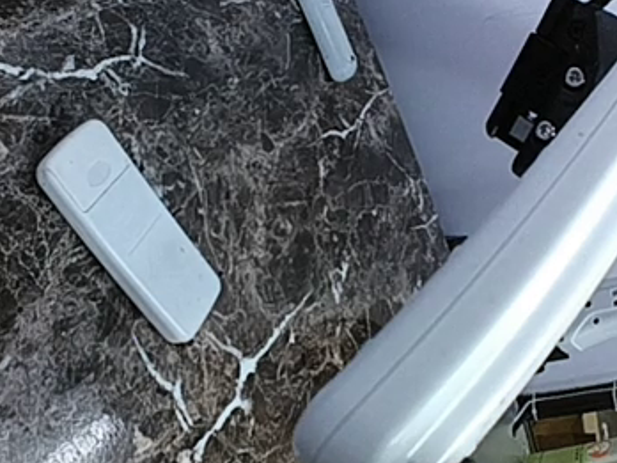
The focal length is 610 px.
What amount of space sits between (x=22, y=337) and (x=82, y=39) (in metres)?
0.181

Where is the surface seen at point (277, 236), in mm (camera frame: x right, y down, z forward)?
(-24, 4, 466)

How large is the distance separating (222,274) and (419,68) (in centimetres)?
47.4

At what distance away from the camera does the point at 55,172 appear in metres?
0.291

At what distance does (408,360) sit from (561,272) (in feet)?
0.100

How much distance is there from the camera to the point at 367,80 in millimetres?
671

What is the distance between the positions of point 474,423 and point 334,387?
2.2 cm

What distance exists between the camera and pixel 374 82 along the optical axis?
0.681m

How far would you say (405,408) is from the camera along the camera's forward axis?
8.1cm

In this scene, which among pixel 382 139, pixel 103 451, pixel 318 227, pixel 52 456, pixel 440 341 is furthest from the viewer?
pixel 382 139

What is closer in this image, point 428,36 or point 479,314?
point 479,314

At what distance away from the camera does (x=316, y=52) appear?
0.580m

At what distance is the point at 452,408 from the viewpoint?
83mm

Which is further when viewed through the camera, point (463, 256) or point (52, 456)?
point (52, 456)

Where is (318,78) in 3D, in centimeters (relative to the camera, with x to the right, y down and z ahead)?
(1.0, -14.6, 57.2)

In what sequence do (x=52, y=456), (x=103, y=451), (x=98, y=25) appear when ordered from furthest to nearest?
1. (x=98, y=25)
2. (x=103, y=451)
3. (x=52, y=456)

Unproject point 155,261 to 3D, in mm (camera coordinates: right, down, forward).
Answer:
(-86, 18, 336)

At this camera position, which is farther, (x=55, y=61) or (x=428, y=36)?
(x=428, y=36)

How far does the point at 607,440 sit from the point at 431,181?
1.542 ft

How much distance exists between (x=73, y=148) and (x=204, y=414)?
0.589 feet

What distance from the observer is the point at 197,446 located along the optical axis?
354 mm

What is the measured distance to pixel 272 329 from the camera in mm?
438

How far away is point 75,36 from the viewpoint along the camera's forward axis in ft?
1.099
